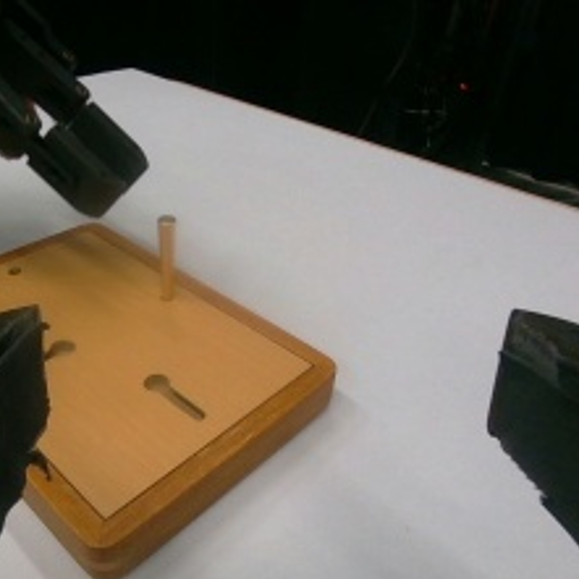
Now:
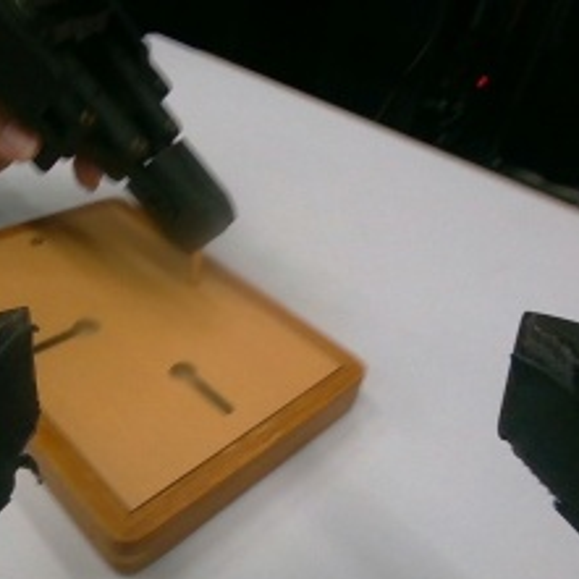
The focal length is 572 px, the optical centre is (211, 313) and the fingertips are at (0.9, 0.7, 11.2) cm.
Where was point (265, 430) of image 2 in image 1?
[239, 432]
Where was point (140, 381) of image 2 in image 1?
[113, 395]
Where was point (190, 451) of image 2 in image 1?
[164, 457]
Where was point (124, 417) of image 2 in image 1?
[99, 430]
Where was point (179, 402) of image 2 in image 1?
[152, 411]
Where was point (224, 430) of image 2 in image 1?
[197, 435]
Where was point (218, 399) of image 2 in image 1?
[191, 406]
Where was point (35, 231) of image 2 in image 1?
[13, 262]
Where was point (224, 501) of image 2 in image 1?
[202, 504]
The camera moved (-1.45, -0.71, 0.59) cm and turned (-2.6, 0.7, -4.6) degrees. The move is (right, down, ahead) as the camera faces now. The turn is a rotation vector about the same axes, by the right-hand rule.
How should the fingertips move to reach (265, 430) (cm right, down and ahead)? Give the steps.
In image 1: (239, 432)
Lens distortion: small
Corrected for the turn = (239, 432) rotated by (2.6, -0.7, 4.6) degrees = (223, 407)
Shift in x = 223 - 265 = -42 px
Pixels from centre = 223 - 211 = 12 px
Depth = (focal length * move right - pixels from centre * move ahead) / shift = (572 * (-1.45) - 12 * 0.59) / (-42) = (-829.4 - 7.08) / (-42) = -836.48 / (-42) = 19.9 cm
Right of the camera = (x - centre x) * depth / focal length = (265 - 211) * 19.9 / 572 = 1.9 cm
Down from the camera = (y - centre y) * depth / focal length = (430 - 313) * 19.9 / 572 = 4.1 cm
Offset = (right, down, depth) - fingertips = (1.9, 4.1, 19.9) - (0.9, 0.7, 11.2) = (1.0, 3.4, 8.7) cm
Between the fingers? no
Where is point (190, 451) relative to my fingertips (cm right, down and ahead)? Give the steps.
In image 1: (164, 457)
Lens distortion: small
Corrected for the turn = (164, 457) rotated by (2.6, -0.7, 4.6) degrees = (147, 425)
Shift in x = 147 - 190 = -43 px
Pixels from centre = 147 - 211 = -64 px
Depth = (focal length * move right - pixels from centre * move ahead) / shift = (572 * (-1.45) - (-64) * 0.59) / (-43) = (-829.4 - (-37.76)) / (-43) = -791.64 / (-43) = 18.4 cm
Right of the camera = (x - centre x) * depth / focal length = (190 - 211) * 18.4 / 572 = -0.7 cm
Down from the camera = (y - centre y) * depth / focal length = (451 - 313) * 18.4 / 572 = 4.4 cm
Offset = (right, down, depth) - fingertips = (-0.7, 4.4, 18.4) - (0.9, 0.7, 11.2) = (-1.6, 3.7, 7.2) cm
Between the fingers? no
